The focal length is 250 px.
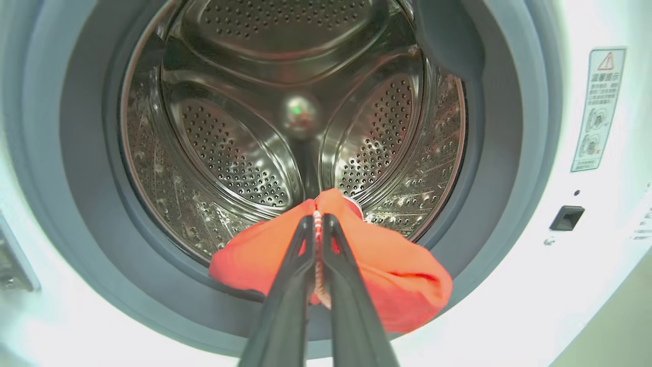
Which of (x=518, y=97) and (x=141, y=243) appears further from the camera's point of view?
(x=141, y=243)

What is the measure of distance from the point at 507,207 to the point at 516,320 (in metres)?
0.12

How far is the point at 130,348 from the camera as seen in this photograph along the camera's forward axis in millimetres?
170

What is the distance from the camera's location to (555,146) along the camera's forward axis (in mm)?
132

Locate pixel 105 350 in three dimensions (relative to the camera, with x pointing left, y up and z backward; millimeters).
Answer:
(158, -123, -169)

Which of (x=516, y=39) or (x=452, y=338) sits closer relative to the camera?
(x=516, y=39)

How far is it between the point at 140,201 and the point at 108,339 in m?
0.10

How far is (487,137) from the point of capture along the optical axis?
0.17 m

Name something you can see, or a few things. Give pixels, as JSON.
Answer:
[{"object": "bright red fabric garment", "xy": [402, 274]}]

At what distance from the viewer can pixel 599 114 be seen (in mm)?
131

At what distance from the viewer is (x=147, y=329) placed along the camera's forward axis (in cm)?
16.2

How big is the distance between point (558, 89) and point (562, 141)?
37mm

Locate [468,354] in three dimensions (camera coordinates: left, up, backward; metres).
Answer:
(-0.131, -0.161, -0.223)

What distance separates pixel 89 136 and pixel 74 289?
0.09 meters

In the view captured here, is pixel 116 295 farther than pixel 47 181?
Yes

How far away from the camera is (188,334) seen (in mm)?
181

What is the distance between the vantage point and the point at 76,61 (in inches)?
4.20

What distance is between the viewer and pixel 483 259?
18.1cm
